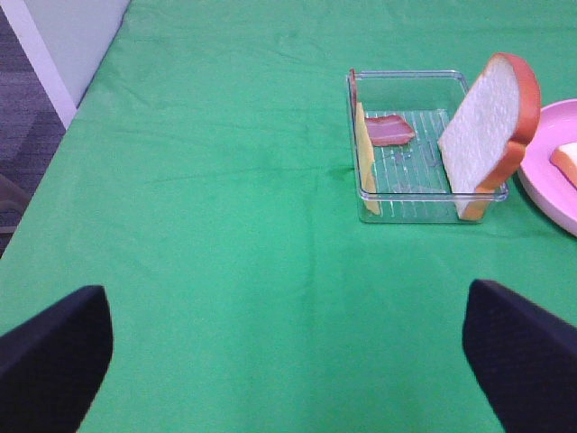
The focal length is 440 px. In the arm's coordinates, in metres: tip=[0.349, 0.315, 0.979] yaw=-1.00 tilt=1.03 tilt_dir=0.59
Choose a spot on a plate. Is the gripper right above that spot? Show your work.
Plate: pixel (545, 184)
Spot straight below the gripper: below the image
Offset right in the image ≈ 0.264 m
Offset up in the image ≈ 0.242 m
Image right, in the arm's axes = (cos(yaw), sin(yaw)) = (cos(-1.00), sin(-1.00)) = (0.540, -0.841)
Image up, in the arm's axes = (-sin(yaw), cos(yaw)) = (0.841, 0.540)
Move = offset right × image right + offset up × image up = 0.264 × (0.540, -0.841) + 0.242 × (0.841, 0.540) = (0.346, -0.091) m
New position = tip + move = (0.349, 0.315) + (0.346, -0.091) = (0.695, 0.224) m
Distance to move = √(0.346² + (-0.091)²) = 0.358 m
Lined up (within 0.02 m)? 0.358 ≥ 0.02, so no
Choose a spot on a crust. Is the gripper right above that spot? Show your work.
Crust: pixel (529, 94)
Spot straight below the gripper: below the image
Offset right in the image ≈ 0.194 m
Offset up in the image ≈ 0.236 m
Image right, in the arm's axes = (cos(yaw), sin(yaw)) = (cos(-1.00), sin(-1.00)) = (0.540, -0.841)
Image up, in the arm's axes = (-sin(yaw), cos(yaw)) = (0.841, 0.540)
Move = offset right × image right + offset up × image up = 0.194 × (0.540, -0.841) + 0.236 × (0.841, 0.540) = (0.303, -0.036) m
New position = tip + move = (0.349, 0.315) + (0.303, -0.036) = (0.652, 0.279) m
Distance to move = √(0.303² + (-0.036)²) = 0.305 m
Lined up (within 0.02 m)? 0.305 ≥ 0.02, so no
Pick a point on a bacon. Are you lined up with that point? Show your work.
Bacon: pixel (388, 130)
Spot straight below the gripper: below the image
Offset right in the image ≈ 0.118 m
Offset up in the image ≈ 0.330 m
Image right, in the arm's axes = (cos(yaw), sin(yaw)) = (cos(-1.00), sin(-1.00)) = (0.540, -0.841)
Image up, in the arm's axes = (-sin(yaw), cos(yaw)) = (0.841, 0.540)
Move = offset right × image right + offset up × image up = 0.118 × (0.540, -0.841) + 0.330 × (0.841, 0.540) = (0.341, 0.079) m
New position = tip + move = (0.349, 0.315) + (0.341, 0.079) = (0.690, 0.394) m
Distance to move = √(0.341² + 0.079²) = 0.350 m
Lined up (within 0.02 m)? 0.350 ≥ 0.02, so no
